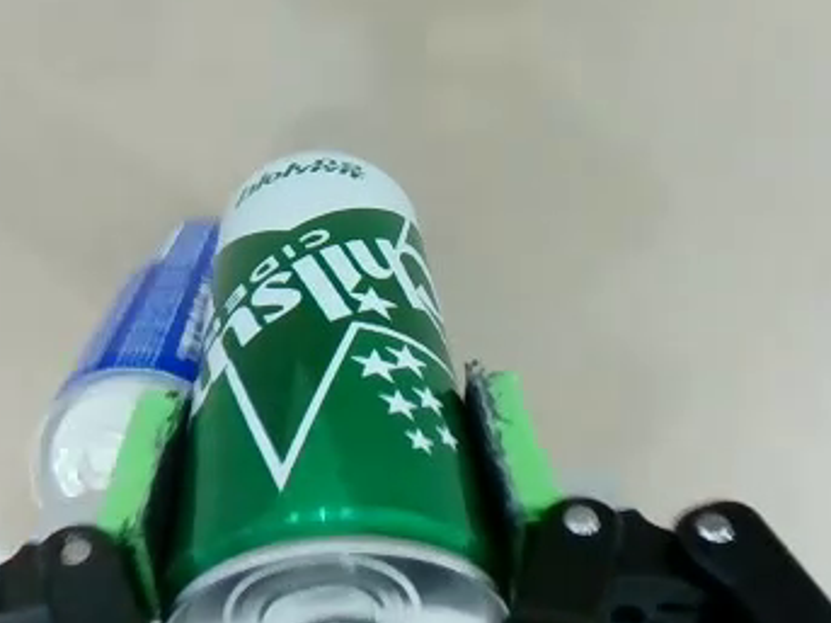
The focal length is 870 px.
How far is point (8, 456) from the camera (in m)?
0.335
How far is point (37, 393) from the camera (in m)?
0.329
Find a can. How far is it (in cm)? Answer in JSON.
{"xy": [330, 558], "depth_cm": 10.0}
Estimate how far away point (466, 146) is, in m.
0.314
